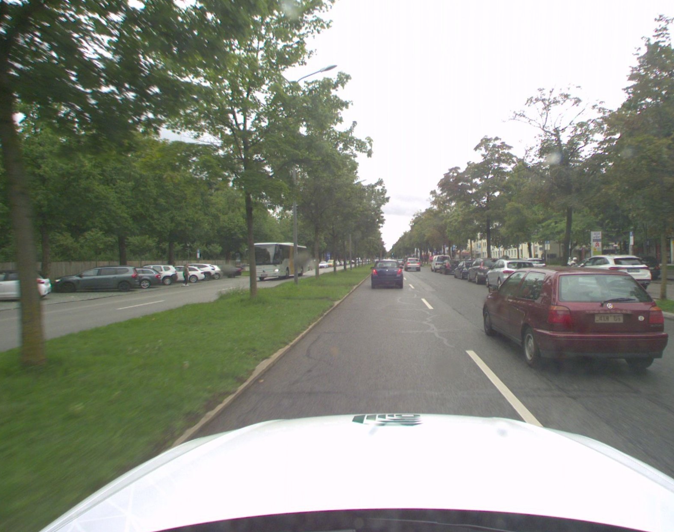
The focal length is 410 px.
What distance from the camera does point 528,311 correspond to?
565 centimetres

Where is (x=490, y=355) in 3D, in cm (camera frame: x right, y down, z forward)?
(244, 138, 632)

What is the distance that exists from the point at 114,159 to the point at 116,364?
334 centimetres

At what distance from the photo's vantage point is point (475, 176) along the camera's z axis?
31443 millimetres

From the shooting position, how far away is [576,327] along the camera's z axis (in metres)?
4.17

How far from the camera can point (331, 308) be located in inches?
494

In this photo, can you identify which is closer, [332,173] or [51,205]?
[332,173]

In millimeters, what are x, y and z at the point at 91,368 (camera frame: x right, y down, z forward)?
(-2918, 1219, 5399)

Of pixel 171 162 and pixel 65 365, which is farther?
pixel 171 162

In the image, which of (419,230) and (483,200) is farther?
(419,230)

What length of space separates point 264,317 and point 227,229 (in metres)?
46.9

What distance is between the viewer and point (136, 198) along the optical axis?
3517 cm

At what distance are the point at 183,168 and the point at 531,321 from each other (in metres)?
9.31

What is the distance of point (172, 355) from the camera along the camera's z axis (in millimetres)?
6084

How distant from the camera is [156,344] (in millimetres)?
7002

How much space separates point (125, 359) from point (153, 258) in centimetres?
6092

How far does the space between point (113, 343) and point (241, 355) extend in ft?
9.78

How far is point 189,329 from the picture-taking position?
8615mm

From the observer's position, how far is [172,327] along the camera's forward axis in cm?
931

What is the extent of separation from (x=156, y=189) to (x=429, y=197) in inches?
1299

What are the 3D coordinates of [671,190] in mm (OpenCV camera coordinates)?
(10494, -2335, 11860)

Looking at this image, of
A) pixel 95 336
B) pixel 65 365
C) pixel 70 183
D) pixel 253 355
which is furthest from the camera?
pixel 70 183

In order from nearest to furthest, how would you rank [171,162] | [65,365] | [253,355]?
1. [65,365]
2. [253,355]
3. [171,162]
